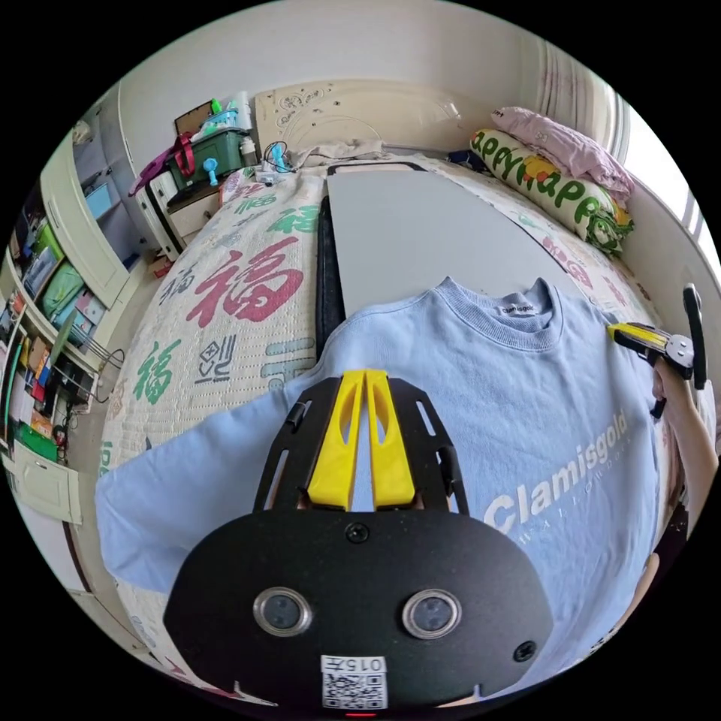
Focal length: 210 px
Input: How far away does the spot at pixel 417,197 sit from the point where this was shot? (in mm) Tell me briefly.
Output: Estimated at 638 millimeters.
Input: depth from camera for the spot at pixel 346,286
(in mm) Tell me briefly.
Output: Maybe 377 millimeters.
Input: I need the actual distance from the spot at pixel 417,197 to the spot at pixel 454,244, not the on-screen one. (in mm) Tell me briefly.
Output: Approximately 388 millimeters.
Input: Estimate the distance between the camera and the spot at pixel 228,461. (in mm) Tell me briefly.
Output: The depth is 238 millimeters.
Input: Which is farther away in this picture, the spot at pixel 279,302 or the spot at pixel 353,324? Tell me briefly.
Output: Farther: the spot at pixel 279,302
